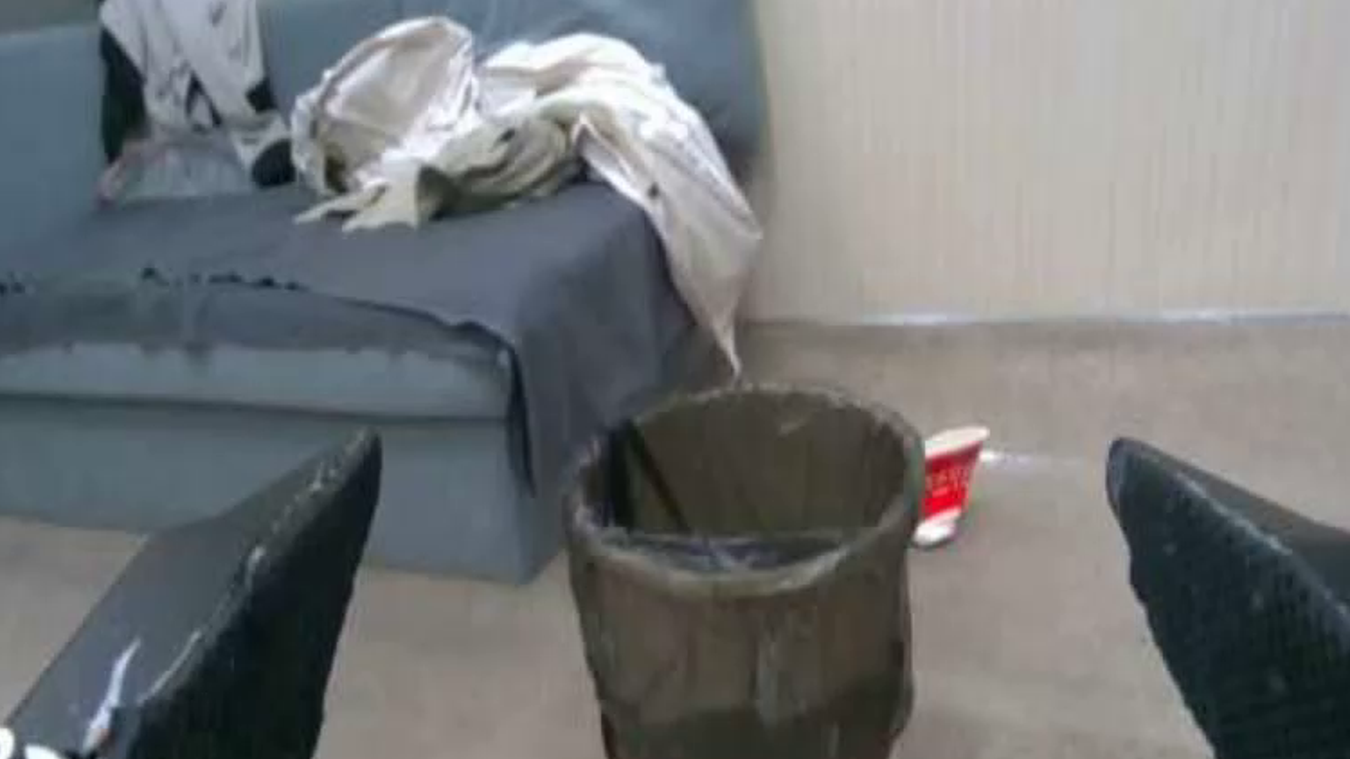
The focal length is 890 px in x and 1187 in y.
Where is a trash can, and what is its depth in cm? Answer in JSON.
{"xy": [701, 614], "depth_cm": 52.1}
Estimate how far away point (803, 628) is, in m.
0.52
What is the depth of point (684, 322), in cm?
130.9
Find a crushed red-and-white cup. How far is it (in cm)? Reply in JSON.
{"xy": [953, 452], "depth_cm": 99.9}
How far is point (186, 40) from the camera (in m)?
1.69
